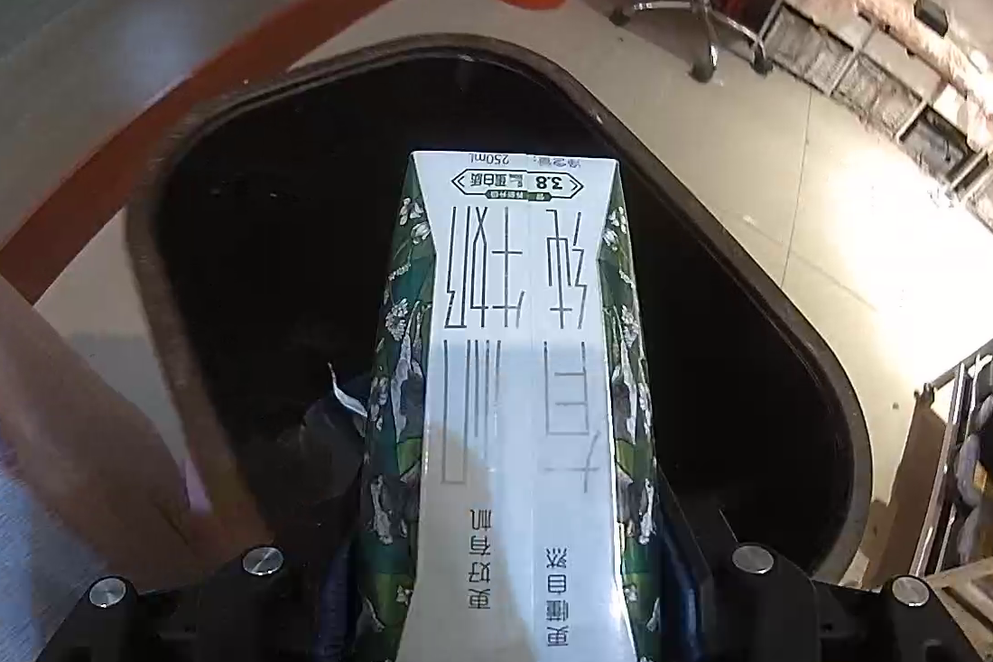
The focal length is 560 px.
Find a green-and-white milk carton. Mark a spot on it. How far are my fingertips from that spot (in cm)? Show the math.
Where the fingertips would meet: at (511, 462), depth ≈ 13.1 cm
Green-and-white milk carton: at (517, 457), depth ≈ 8.0 cm
Ahead = object depth - fingertip depth = 8.0 - 13.1 = -5.1 cm
Right of the fingertips ≈ 0.1 cm
Down from the fingertips ≈ -1.4 cm
Straight-line distance = √(ahead² + right² + down²) = √((-5.1)² + 0.1² + (-1.4)²) = 5.3 cm
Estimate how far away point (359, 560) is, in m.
0.078
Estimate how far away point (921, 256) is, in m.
1.181
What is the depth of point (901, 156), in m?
1.407
